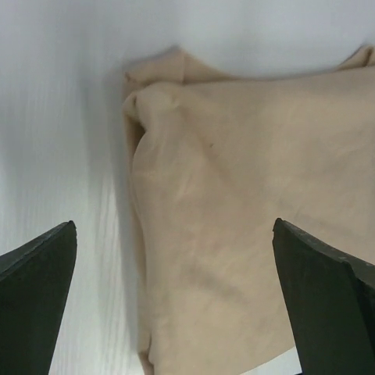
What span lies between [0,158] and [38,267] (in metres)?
0.10

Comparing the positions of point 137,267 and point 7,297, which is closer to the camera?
point 7,297

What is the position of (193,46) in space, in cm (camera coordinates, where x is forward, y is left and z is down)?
(20.7, -0.3, -8.6)

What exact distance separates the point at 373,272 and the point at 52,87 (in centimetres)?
17.0

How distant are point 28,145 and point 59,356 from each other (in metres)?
0.15

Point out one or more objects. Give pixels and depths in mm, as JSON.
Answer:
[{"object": "tan t-shirt", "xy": [281, 195], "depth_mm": 261}]

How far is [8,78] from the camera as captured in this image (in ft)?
0.56

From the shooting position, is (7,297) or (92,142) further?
(92,142)

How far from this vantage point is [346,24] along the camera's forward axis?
0.25 m

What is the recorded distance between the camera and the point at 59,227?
0.13 meters

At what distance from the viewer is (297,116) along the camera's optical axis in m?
0.24

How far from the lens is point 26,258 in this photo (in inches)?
3.93

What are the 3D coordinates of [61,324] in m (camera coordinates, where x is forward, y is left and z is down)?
(0.222, 0.084, 0.091)

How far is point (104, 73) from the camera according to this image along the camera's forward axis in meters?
0.19

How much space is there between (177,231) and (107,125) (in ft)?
0.27

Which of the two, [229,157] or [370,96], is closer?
[229,157]

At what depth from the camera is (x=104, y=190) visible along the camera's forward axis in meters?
0.21

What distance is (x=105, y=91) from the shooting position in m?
0.19
